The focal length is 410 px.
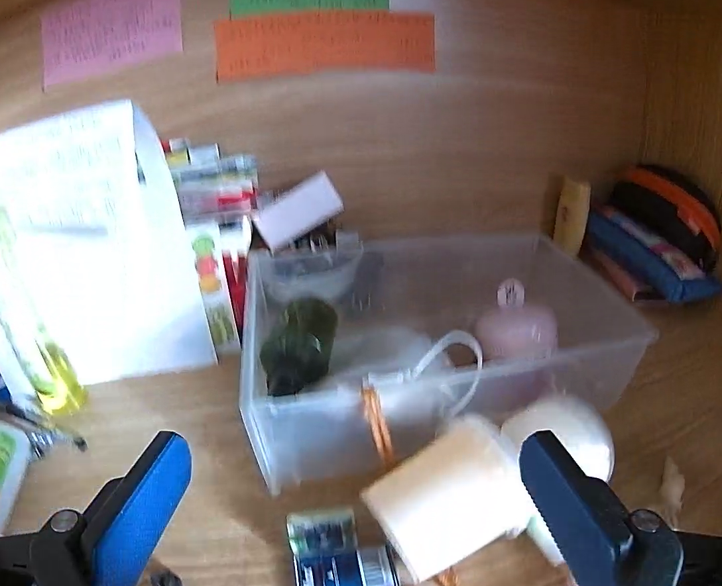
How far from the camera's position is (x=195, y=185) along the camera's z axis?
274mm

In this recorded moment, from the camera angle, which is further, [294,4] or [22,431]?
[294,4]

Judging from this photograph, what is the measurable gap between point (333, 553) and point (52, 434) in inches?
9.14

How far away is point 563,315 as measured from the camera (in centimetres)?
32.2

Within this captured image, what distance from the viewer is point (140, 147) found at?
21.1 centimetres

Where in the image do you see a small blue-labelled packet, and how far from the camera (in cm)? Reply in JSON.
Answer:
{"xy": [340, 565], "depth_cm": 16.8}

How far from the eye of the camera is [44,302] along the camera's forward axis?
0.249 meters

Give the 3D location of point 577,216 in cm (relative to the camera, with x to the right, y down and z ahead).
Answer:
(25.2, -9.3, 42.1)

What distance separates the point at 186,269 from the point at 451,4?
351 millimetres

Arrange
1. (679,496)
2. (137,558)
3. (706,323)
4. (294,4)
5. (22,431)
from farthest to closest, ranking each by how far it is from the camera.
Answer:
(706,323) > (294,4) > (22,431) > (679,496) > (137,558)

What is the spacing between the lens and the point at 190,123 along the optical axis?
0.336m

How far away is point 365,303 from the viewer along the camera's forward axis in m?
0.360

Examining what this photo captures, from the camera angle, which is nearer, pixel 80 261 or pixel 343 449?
pixel 343 449

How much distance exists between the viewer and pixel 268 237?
333mm

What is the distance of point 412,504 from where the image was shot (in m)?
0.153

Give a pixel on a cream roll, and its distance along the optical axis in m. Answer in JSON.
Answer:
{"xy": [443, 502], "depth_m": 0.152}

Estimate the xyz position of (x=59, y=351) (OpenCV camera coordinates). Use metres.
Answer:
(-0.238, 0.042, 0.255)

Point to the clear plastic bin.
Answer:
[602,356]

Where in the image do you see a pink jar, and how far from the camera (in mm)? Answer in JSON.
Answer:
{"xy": [516, 326], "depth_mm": 263}

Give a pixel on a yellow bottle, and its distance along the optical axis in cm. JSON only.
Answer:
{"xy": [55, 376], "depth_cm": 24.4}

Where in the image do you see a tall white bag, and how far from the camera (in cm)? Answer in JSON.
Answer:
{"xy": [91, 237], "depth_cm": 24.3}

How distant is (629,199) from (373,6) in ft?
1.197

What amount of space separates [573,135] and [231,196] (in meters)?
0.403
